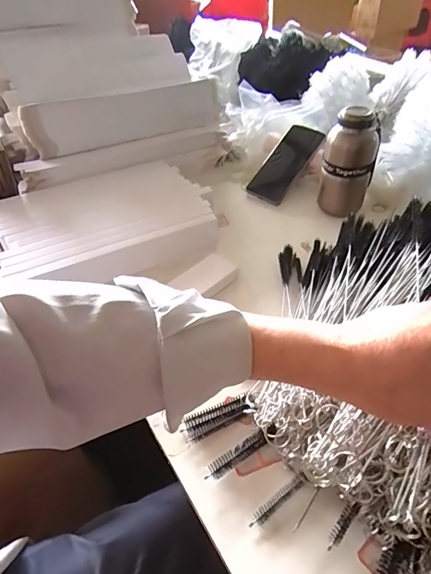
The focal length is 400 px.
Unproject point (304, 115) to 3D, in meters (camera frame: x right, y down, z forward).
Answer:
(0.170, -0.330, 0.763)

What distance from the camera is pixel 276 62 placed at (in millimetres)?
915

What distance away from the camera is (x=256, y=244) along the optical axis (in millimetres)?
643

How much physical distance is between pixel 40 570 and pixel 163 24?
1.511m

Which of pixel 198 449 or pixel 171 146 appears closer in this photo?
pixel 198 449

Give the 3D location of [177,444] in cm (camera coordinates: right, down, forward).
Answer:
(-3.8, 15.7, 39.5)

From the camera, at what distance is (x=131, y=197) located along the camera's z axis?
0.650 metres

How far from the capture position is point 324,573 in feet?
1.023

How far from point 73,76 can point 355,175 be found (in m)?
0.752

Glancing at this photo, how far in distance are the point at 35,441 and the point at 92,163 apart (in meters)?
0.530

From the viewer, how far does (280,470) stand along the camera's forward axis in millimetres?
374

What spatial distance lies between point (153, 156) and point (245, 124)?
19.4 cm

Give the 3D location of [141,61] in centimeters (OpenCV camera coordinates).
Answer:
(-14.9, -45.4, 80.0)

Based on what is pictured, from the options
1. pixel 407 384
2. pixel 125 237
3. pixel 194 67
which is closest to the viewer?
pixel 407 384

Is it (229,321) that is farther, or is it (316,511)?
(316,511)

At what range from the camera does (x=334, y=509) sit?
1.104 ft

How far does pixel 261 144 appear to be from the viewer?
758 mm

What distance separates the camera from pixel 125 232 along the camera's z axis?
577 mm

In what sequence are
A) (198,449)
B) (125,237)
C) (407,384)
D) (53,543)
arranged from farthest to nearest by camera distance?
1. (125,237)
2. (53,543)
3. (198,449)
4. (407,384)

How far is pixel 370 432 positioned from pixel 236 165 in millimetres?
602

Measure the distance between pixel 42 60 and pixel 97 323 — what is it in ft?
2.975

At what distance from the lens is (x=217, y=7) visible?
1371mm

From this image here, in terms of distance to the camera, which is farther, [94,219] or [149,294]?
[94,219]
